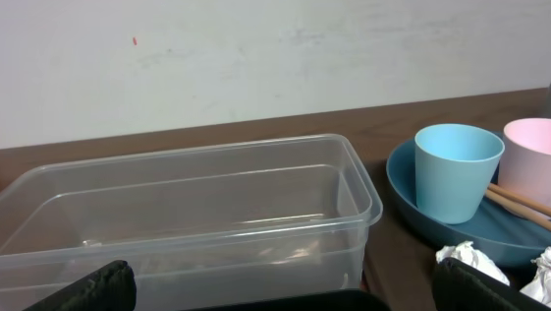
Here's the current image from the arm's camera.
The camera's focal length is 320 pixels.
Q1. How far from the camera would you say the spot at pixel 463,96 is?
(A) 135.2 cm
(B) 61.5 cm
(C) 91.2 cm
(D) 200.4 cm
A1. (B) 61.5 cm

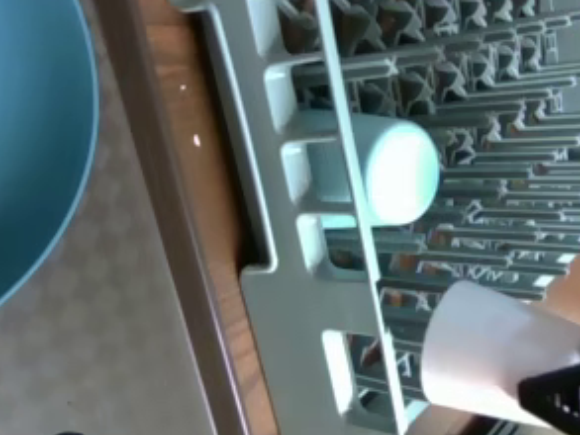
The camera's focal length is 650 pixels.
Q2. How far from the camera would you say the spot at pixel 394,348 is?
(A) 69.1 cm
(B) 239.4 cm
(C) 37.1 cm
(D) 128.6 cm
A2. (C) 37.1 cm

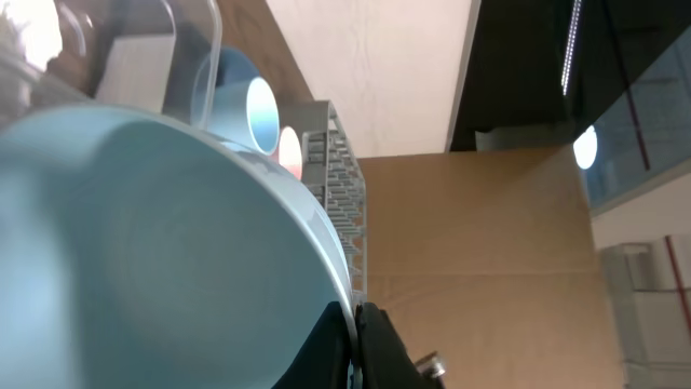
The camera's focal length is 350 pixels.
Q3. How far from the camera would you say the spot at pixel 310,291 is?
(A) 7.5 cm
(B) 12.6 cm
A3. (B) 12.6 cm

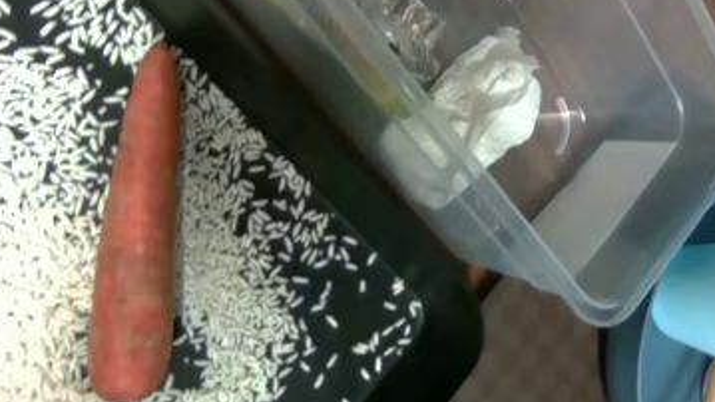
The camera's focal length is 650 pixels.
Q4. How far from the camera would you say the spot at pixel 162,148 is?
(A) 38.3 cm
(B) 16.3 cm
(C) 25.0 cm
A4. (C) 25.0 cm

